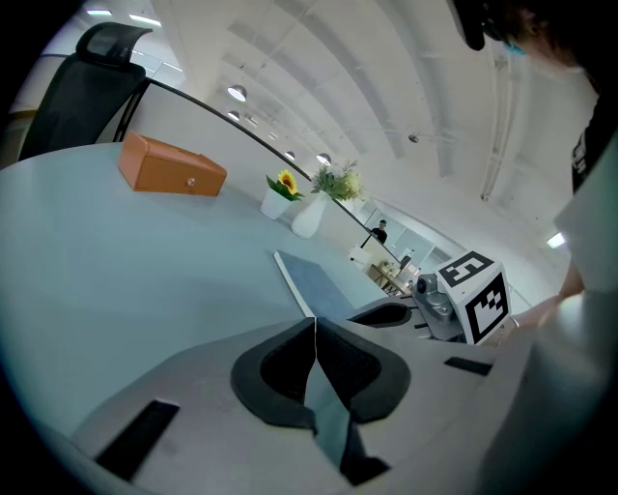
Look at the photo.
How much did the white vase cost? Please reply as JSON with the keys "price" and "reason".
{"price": null, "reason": "The photo doesn't show what the vase cost, so I can't tell."}
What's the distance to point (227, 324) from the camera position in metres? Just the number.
0.118
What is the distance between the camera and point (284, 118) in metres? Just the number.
4.124
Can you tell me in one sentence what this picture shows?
A wide-angle view past a gripper's dark fingers shows a pale table with a brown box, a potted sunflower, a white vase of greenery and a flat blue-grey item, in a bright room with a white ceiling.
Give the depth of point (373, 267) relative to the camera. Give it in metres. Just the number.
1.811
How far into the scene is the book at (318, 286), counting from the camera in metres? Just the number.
0.276
